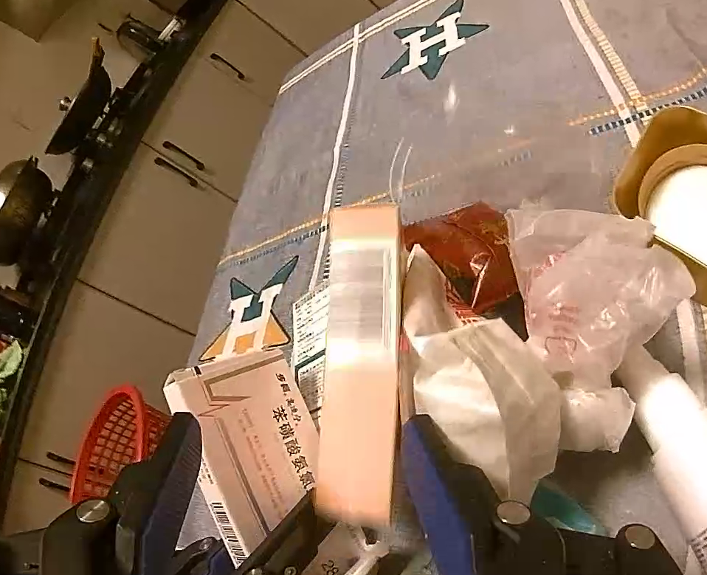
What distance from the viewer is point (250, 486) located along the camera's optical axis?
15.8 cm

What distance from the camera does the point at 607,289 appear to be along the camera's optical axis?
12.2 centimetres

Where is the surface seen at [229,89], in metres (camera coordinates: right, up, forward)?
(-0.363, 0.610, 1.255)

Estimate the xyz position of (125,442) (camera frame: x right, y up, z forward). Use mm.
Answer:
(-272, -188, 474)

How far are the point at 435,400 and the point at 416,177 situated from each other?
0.190m

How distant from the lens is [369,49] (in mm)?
403

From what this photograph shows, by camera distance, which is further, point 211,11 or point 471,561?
point 211,11

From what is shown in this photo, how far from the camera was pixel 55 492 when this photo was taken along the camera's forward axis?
2.252 feet

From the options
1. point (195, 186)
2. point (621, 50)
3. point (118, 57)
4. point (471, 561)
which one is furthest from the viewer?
point (118, 57)

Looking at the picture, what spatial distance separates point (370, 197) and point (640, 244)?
19.7 centimetres

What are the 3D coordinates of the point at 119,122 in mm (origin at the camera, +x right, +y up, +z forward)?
(-658, 484, 1113)

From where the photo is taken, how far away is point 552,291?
0.421 feet

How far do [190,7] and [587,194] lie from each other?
1684mm

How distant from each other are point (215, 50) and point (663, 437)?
1472 millimetres

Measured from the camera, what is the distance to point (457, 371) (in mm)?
112

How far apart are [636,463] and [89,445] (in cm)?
54.1

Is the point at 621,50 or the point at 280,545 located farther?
the point at 621,50

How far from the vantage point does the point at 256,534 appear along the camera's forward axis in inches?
5.99

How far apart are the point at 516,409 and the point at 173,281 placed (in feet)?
3.325

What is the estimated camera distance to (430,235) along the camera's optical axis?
0.201 meters

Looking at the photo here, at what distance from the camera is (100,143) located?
1.053m

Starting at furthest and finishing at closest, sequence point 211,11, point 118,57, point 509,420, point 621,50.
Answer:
point 118,57 → point 211,11 → point 621,50 → point 509,420

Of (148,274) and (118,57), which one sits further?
(118,57)
